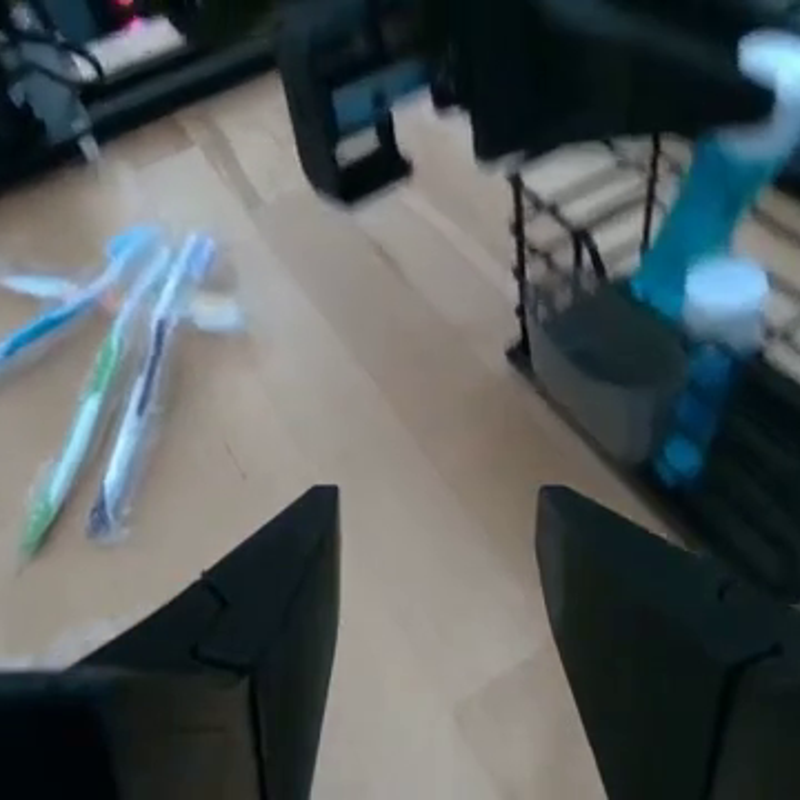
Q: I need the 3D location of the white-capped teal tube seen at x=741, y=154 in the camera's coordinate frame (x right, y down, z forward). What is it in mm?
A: [93, -61, 183]
